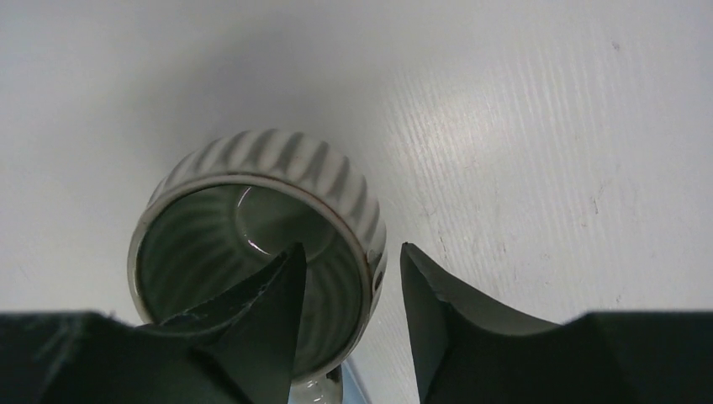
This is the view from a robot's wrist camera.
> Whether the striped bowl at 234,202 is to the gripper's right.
no
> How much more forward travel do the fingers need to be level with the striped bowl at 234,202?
1.5 in
